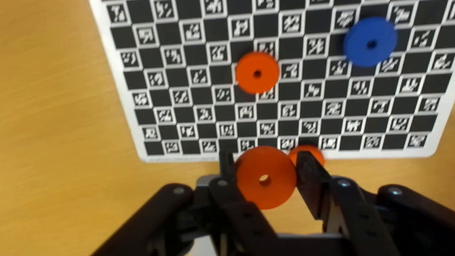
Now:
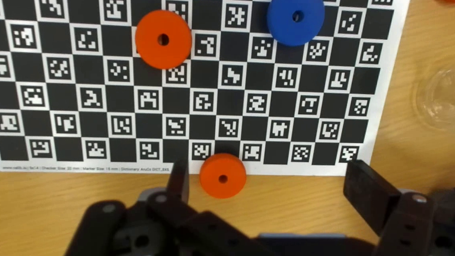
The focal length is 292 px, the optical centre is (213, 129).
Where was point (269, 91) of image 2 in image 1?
[344, 99]
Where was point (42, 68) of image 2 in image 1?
[169, 97]
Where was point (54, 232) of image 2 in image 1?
hidden
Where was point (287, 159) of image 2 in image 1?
[360, 147]
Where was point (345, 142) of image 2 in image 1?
[413, 132]
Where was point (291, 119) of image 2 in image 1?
[364, 117]
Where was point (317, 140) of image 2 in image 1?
[387, 132]
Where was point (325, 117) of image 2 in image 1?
[395, 114]
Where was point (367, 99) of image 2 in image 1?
[437, 99]
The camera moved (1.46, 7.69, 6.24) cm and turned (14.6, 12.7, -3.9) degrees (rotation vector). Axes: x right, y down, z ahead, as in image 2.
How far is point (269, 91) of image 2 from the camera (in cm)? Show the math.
Match in image 1: (344, 99)
Lens distortion: small
Without the rotation = (344, 99) rotated by (-14.6, -12.7, 3.9) degrees = (272, 180)
Shift in y = 180 − 91 = 89 px
Pixels from centre = 180 − 129 = 51 px
Depth = (focal length × move down − pixels from centre × move ahead) ÷ shift = (292 × 7.69 − 51 × 6.24) ÷ 89 = (2245.48 − 318.24) ÷ 89 = 1927.24 ÷ 89 = 21.7 cm
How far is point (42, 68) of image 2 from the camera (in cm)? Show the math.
Match in image 1: (169, 97)
Lens distortion: small
Without the rotation = (169, 97) rotated by (-14.6, -12.7, 3.9) degrees = (99, 167)
Shift in y = 167 − 68 = 99 px
Pixels from centre = 167 − 129 = 38 px
Depth = (focal length × move down − pixels from centre × move ahead) ÷ shift = (292 × 7.69 − 38 × 6.24) ÷ 99 = (2245.48 − 237.12) ÷ 99 = 2008.36 ÷ 99 = 20.3 cm
